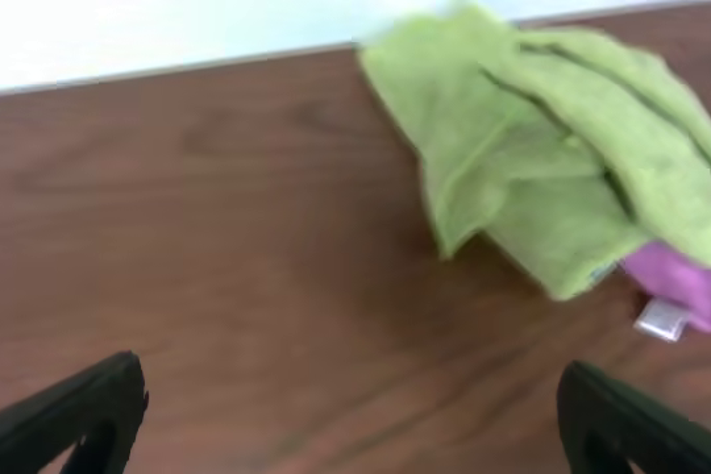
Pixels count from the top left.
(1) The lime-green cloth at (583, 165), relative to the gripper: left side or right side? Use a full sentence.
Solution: With respect to the fingers, the lime-green cloth at (583, 165) is located on the right.
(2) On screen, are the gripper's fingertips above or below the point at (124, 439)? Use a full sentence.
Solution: In the frame, the gripper's fingertips are above the point at (124, 439).
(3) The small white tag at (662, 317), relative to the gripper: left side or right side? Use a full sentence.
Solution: With respect to the fingers, the small white tag at (662, 317) is located on the right.
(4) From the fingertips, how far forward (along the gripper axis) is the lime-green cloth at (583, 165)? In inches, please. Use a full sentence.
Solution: The axial distance from the jaws to the lime-green cloth at (583, 165) is 7.2 in.
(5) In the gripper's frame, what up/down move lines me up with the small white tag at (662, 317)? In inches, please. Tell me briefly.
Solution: The gripper should go 3.3 in down.
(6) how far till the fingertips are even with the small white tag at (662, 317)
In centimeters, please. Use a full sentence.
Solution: Along the tool axis, the small white tag at (662, 317) sits beyond the tool tip by 14.7 cm.
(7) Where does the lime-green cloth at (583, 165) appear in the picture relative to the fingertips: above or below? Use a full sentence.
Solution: In the picture, the lime-green cloth at (583, 165) is above the fingertips.
